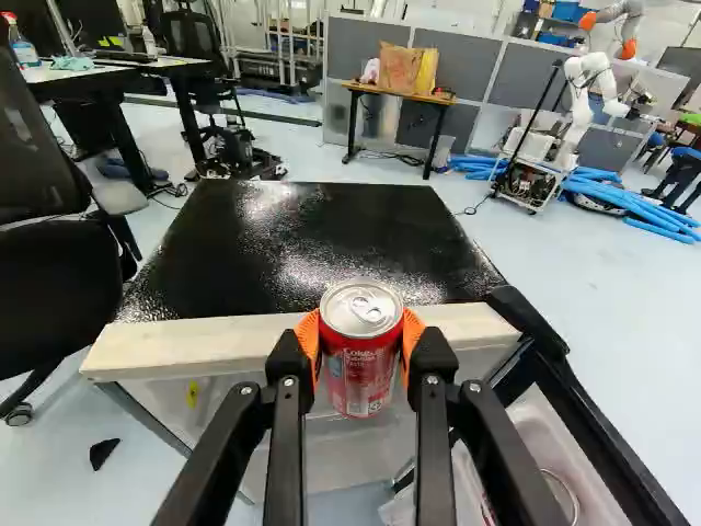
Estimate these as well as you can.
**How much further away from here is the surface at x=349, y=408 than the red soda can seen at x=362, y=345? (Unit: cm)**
Seen from the camera, the surface at x=349, y=408 lies further off than the red soda can seen at x=362, y=345 by about 4 centimetres.

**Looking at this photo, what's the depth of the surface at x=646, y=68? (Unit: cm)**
The distance between the lens and the surface at x=646, y=68 is 232 centimetres.

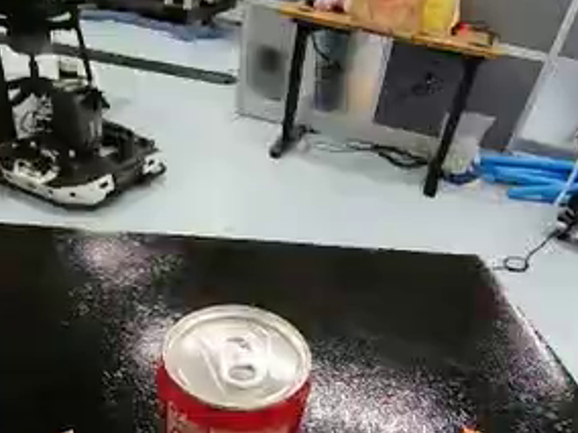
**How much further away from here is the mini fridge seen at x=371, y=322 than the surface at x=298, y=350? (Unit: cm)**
Seen from the camera, the mini fridge seen at x=371, y=322 lies further off than the surface at x=298, y=350 by about 19 centimetres.

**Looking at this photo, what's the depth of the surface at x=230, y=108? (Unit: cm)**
The distance between the lens and the surface at x=230, y=108 is 361 centimetres.

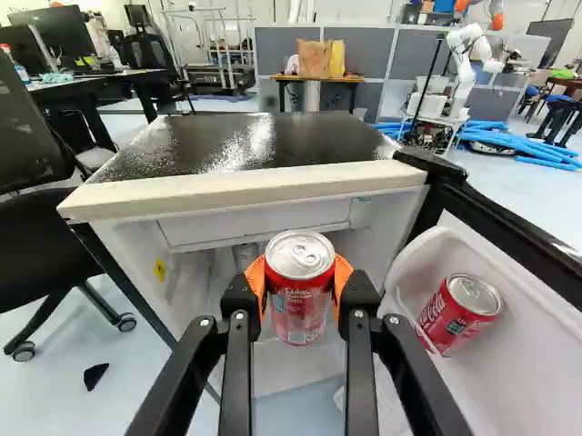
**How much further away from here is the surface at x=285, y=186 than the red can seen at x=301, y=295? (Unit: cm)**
Seen from the camera, the surface at x=285, y=186 lies further off than the red can seen at x=301, y=295 by about 9 centimetres.

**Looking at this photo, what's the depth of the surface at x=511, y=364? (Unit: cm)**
The distance between the lens and the surface at x=511, y=364 is 22 centimetres.

